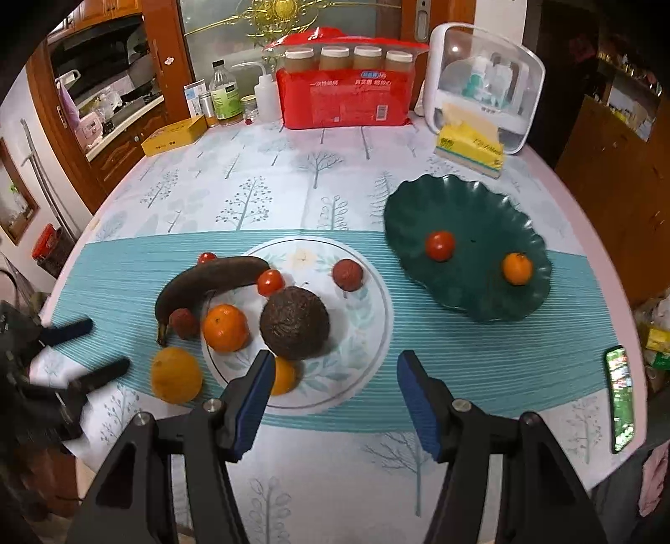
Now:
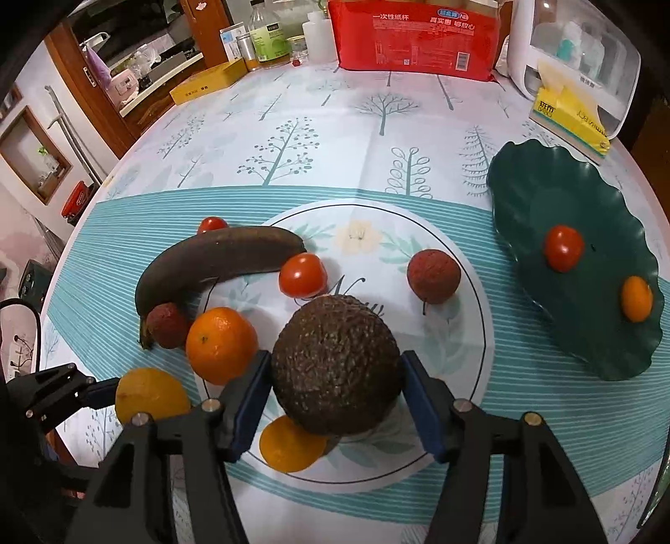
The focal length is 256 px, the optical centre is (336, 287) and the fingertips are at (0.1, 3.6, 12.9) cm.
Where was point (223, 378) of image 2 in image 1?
[227, 347]
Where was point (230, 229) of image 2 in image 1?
[221, 259]
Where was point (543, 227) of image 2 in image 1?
[428, 235]
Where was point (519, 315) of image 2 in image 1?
[409, 292]
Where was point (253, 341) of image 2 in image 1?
[245, 322]
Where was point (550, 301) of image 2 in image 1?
[431, 280]
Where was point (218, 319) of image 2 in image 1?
[223, 310]
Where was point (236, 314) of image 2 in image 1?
[233, 307]
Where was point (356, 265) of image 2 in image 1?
[302, 275]
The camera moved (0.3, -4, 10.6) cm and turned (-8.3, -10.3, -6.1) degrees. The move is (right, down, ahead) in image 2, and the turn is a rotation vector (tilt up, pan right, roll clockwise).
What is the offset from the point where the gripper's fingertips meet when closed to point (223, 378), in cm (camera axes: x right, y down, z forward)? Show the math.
In image 1: (227, 347)
Lens distortion: too large to triangulate
Depth ≈ 12.5 cm
Right of the camera ≈ -6.2 cm
Down from the camera ≈ 5.0 cm
From the fingertips = (right, down, depth) − fingertips = (-6.2, 5.0, 12.5) − (0.1, 3.6, 12.9) = (-6.3, 1.4, -0.4) cm
If I closed now, would that point be between the fingertips? no
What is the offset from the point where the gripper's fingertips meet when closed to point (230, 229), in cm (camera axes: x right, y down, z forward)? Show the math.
In image 1: (221, 259)
Lens distortion: small
Without the rotation = (221, 259) rotated by (8.3, 10.3, 6.1) degrees = (276, 214)
Disparity in x = 276 − 230 = 46 px
Pixels from centre = 276 − 336 = -60 px
Depth = (focal length × move right − pixels from centre × move ahead) / disparity = (256 × 0.3 − (-60) × 10.6) / 46 = (76.8 − (-636)) / 46 = 712.8 / 46 = 15.5 cm
Right of the camera ≈ -6.9 cm
Down from the camera ≈ -3.8 cm
From the fingertips = (right, down, depth) − fingertips = (-6.9, -3.8, 15.5) − (0.1, 3.6, 12.9) = (-7.0, -7.4, 2.6) cm
If I closed now, would that point be between the fingertips? no
